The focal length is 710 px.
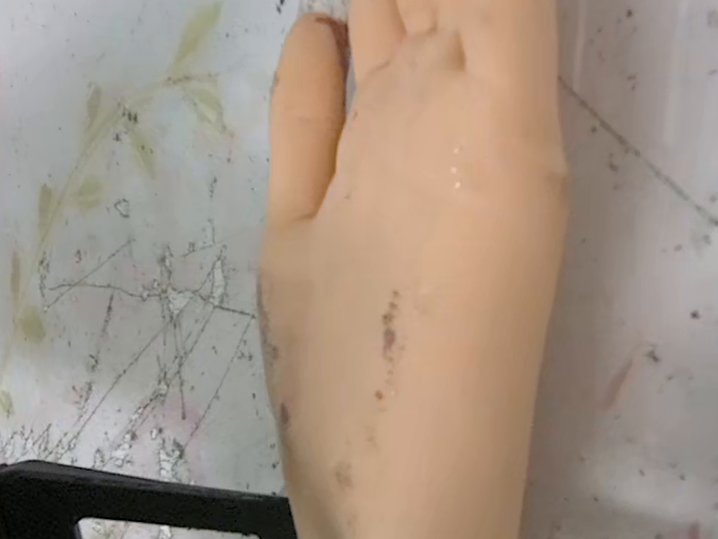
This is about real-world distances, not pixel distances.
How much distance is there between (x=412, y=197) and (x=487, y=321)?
0.081 feet

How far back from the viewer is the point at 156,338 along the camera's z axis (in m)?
0.256

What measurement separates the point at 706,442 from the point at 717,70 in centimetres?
6.1

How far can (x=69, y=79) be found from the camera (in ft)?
1.013

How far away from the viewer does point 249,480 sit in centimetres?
21.6

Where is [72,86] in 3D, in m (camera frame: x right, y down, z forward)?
(-0.118, -0.068, 0.307)

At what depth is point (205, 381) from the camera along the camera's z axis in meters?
0.234

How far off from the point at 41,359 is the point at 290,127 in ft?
0.736

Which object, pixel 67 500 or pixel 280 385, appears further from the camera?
pixel 67 500

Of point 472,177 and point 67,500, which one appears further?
point 67,500

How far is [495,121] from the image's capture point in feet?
0.389

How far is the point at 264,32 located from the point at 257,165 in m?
0.036

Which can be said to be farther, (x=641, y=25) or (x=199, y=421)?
(x=199, y=421)

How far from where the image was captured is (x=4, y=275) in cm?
35.6

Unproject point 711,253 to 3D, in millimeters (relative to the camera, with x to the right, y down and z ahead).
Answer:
(63, -2, 125)

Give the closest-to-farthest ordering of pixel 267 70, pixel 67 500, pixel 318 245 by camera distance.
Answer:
pixel 318 245 < pixel 67 500 < pixel 267 70

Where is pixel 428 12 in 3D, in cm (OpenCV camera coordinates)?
(1.3, -4.4, 13.8)

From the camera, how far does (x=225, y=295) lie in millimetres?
228

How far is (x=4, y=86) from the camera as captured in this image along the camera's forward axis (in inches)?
14.06

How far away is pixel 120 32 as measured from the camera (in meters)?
0.279

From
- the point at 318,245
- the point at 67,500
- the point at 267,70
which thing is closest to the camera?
the point at 318,245

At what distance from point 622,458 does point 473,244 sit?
5.3 cm
